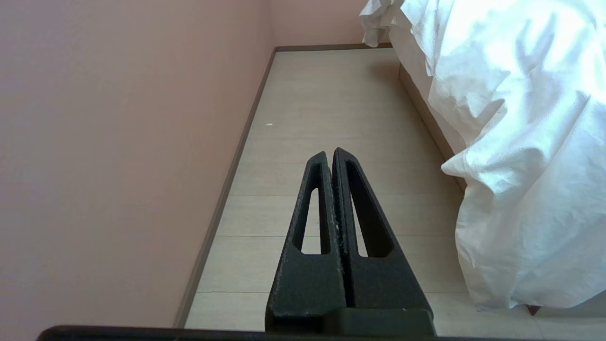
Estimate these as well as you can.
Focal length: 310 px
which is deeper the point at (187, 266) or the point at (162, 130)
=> the point at (187, 266)
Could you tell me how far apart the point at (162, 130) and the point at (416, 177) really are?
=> approximately 90.9 cm
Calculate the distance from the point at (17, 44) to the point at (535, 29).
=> approximately 74.4 cm
